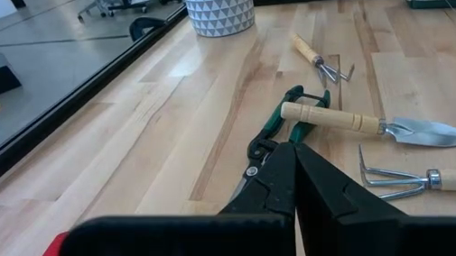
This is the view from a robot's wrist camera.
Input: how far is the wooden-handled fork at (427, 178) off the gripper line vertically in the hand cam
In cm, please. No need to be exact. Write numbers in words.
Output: eight centimetres down
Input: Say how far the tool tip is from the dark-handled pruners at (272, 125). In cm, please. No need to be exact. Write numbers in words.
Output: nineteen centimetres
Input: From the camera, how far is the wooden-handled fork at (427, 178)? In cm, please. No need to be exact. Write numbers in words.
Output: twenty-three centimetres
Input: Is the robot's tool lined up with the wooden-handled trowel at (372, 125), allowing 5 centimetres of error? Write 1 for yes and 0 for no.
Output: 0
